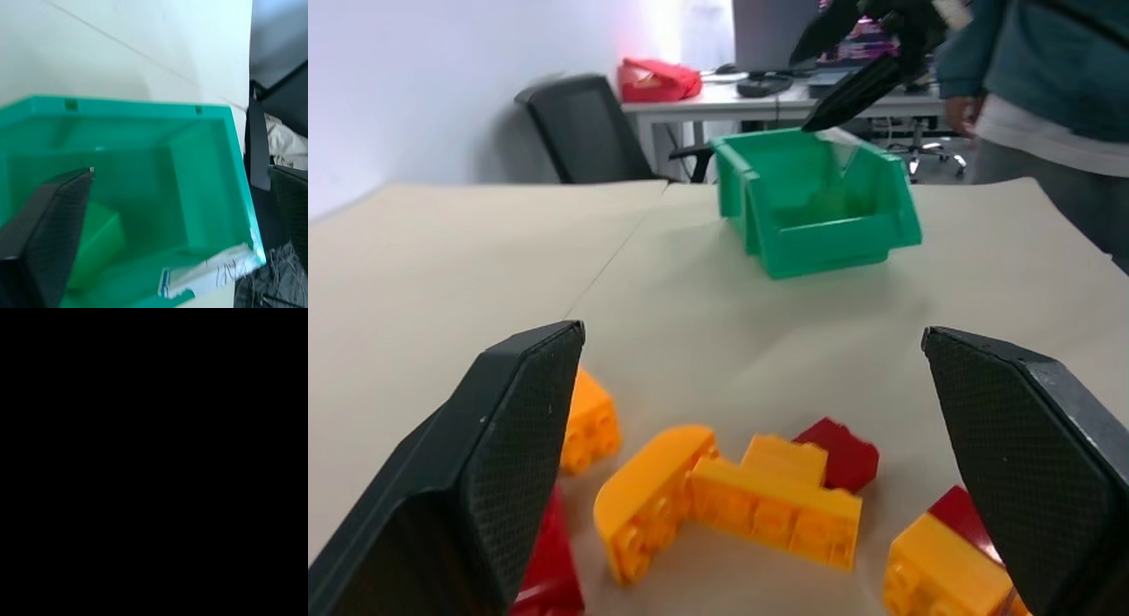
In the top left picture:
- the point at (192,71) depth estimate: 33.7 centimetres
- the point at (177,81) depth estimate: 31.8 centimetres
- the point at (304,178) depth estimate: 7.7 centimetres
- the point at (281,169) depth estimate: 9.5 centimetres
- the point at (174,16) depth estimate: 33.7 centimetres
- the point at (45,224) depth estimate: 6.3 centimetres
